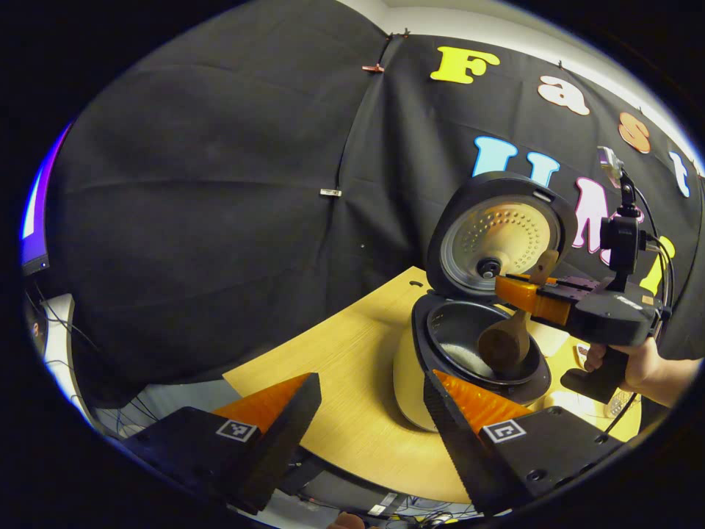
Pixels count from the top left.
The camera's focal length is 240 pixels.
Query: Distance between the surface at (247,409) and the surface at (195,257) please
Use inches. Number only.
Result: 25.8
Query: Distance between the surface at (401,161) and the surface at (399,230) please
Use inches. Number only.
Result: 12.9
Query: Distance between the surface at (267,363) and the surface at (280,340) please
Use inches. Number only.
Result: 29.4
